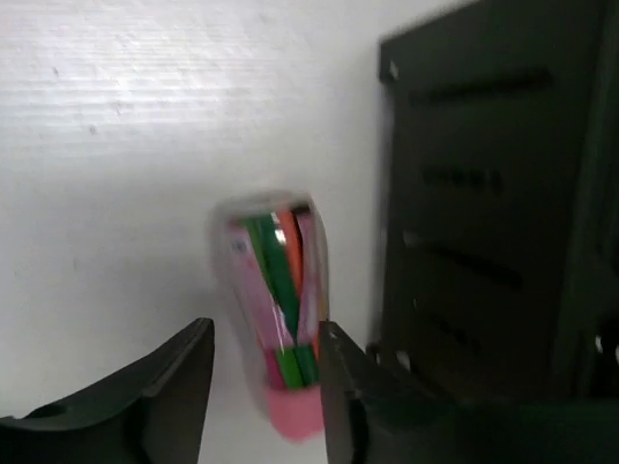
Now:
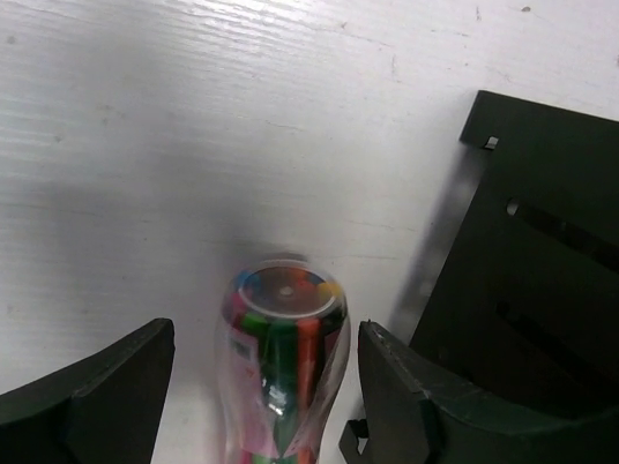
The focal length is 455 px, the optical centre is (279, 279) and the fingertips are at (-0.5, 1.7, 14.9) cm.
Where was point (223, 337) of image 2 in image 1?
[230, 246]
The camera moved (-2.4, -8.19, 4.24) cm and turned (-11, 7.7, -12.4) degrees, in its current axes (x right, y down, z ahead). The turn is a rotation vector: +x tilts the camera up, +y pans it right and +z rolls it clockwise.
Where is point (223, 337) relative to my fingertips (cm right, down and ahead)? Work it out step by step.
In image 1: (230, 246)
Lens distortion: small
With the camera's turn undone = (230, 246) rotated by (11, -7.7, 12.4) degrees = (183, 137)
Parallax in y = 137 - 337 = -200 px
Pixels from centre = 137 - 279 = -142 px
Depth = (focal length * move down - pixels from centre * move ahead) / parallax = (455 * (-8.19) - (-142) * 4.24) / (-200) = (-3726.45 - (-602.08)) / (-200) = -3124.37 / (-200) = 15.6 cm
Right of the camera = (x - centre x) * depth / focal length = (223 - 279) * 15.6 / 455 = -1.9 cm
Down from the camera = (y - centre y) * depth / focal length = (337 - 279) * 15.6 / 455 = 2.0 cm
Offset = (right, down, depth) - fingertips = (-1.9, 2.0, 15.6) - (-0.5, 1.7, 14.9) = (-1.4, 0.3, 0.7) cm
Is that point where the fingertips would close? yes
